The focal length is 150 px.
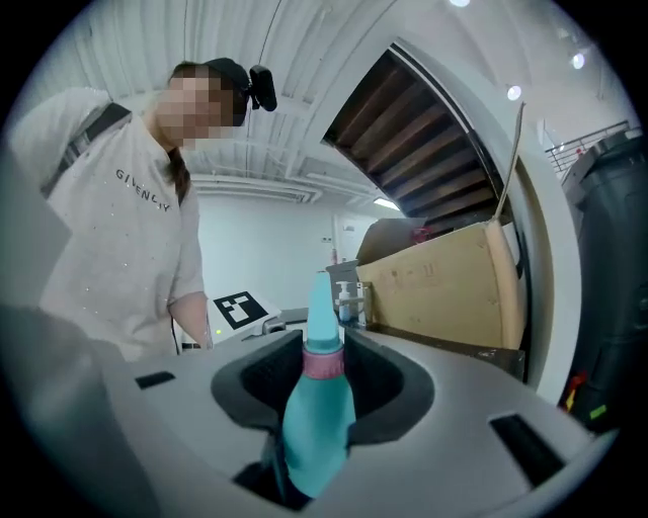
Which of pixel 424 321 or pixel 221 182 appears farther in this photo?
pixel 221 182

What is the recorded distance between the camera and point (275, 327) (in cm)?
16.3

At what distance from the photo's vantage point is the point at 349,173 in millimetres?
2391

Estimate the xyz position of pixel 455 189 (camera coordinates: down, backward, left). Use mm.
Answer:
(-789, -1371, -1540)

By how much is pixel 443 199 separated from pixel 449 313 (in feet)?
6.568

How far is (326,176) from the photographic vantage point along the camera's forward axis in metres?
2.209

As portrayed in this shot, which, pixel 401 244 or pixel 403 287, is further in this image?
pixel 401 244

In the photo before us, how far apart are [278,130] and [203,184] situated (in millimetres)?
1454

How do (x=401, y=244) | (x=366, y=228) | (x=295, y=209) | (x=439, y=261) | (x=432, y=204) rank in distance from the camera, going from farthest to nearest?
(x=366, y=228) > (x=295, y=209) > (x=432, y=204) > (x=401, y=244) > (x=439, y=261)

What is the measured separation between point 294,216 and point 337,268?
1.867 m

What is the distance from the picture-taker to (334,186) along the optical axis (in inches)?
97.21

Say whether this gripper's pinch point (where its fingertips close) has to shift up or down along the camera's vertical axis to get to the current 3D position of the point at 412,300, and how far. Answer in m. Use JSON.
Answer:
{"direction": "down", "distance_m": 0.077}

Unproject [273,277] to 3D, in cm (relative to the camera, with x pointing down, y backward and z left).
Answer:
(34.9, -248.6, 83.3)

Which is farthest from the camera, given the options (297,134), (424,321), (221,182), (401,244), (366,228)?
(366,228)

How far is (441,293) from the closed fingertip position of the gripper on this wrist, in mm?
372

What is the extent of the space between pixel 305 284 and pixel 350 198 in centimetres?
203.0

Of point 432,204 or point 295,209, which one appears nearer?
point 432,204

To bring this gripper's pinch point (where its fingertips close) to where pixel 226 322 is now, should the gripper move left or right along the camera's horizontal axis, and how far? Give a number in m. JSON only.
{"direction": "left", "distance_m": 0.096}

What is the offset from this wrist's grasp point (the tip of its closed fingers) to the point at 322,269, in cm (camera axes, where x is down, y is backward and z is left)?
(18.4, -275.0, 1.0)

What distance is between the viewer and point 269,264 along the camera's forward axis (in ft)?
8.156

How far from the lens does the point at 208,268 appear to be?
2.077 metres

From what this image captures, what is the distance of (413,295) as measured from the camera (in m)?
0.399

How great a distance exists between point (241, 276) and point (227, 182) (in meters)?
1.533

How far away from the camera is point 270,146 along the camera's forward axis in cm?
164.9

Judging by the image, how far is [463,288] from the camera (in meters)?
0.271

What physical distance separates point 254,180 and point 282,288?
5.936ft

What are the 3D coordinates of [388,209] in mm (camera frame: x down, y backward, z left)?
(-1265, -3817, -1739)
